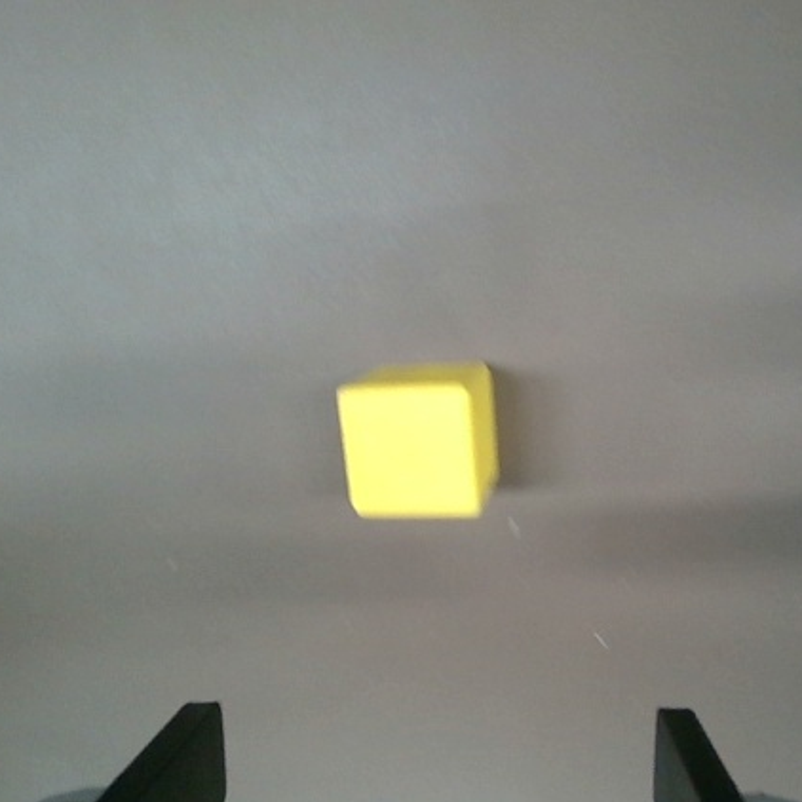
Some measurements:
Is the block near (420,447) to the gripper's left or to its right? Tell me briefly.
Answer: left
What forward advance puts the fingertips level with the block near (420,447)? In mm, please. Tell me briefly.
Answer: Around 109 mm to go.
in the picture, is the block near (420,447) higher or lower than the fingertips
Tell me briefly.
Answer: The block near (420,447) is higher in the picture.
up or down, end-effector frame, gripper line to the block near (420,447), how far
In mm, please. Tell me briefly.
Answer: 52 mm up relative to the gripper axis.
